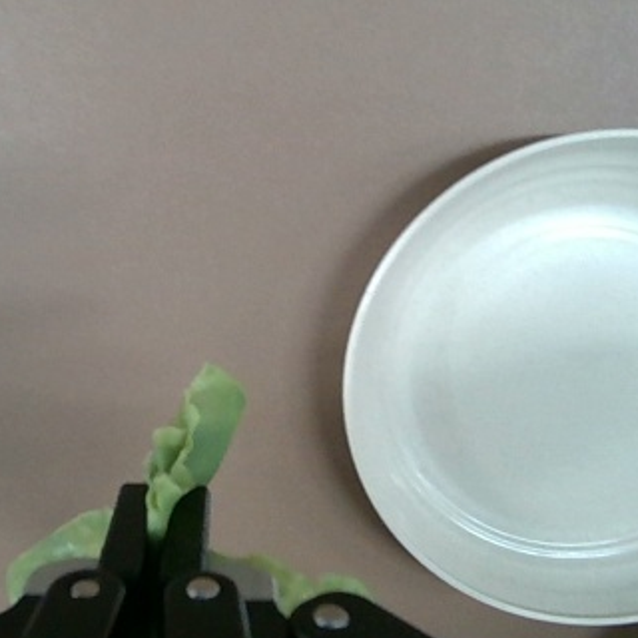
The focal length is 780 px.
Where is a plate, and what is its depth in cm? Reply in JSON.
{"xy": [593, 377], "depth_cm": 31.1}
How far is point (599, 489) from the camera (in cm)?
31.8
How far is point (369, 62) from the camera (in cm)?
30.1
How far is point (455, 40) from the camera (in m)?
0.297
